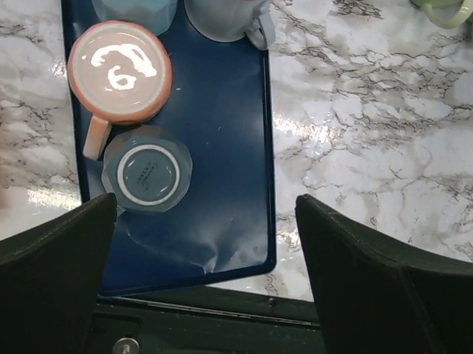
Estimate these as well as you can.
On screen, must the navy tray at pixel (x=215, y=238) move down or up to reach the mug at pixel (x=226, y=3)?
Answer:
Up
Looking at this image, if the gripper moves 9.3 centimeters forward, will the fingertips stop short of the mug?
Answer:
Yes
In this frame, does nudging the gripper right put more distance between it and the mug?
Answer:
No
